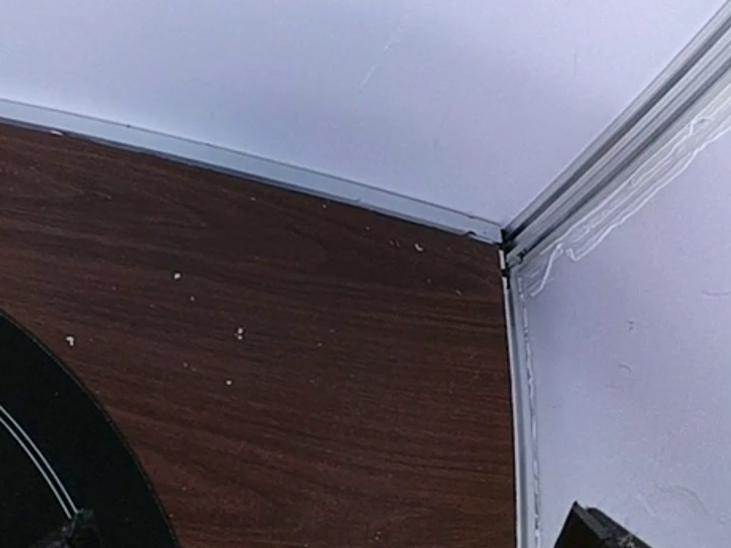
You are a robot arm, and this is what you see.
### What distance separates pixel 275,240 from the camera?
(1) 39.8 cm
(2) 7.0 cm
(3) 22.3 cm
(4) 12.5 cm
1

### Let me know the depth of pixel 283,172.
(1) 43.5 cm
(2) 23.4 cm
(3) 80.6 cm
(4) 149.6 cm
1

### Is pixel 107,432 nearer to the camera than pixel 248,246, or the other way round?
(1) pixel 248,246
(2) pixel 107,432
2

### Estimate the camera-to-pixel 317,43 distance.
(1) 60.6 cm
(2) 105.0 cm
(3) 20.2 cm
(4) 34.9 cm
4

